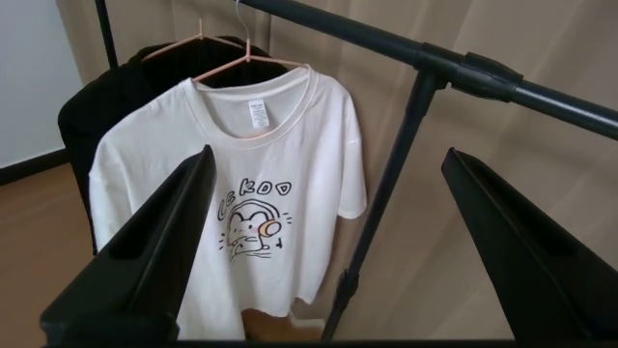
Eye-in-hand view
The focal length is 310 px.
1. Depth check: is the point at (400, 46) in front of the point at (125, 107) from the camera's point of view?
yes
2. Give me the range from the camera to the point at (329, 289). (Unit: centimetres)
103.5cm
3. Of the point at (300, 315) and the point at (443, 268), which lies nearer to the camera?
the point at (443, 268)
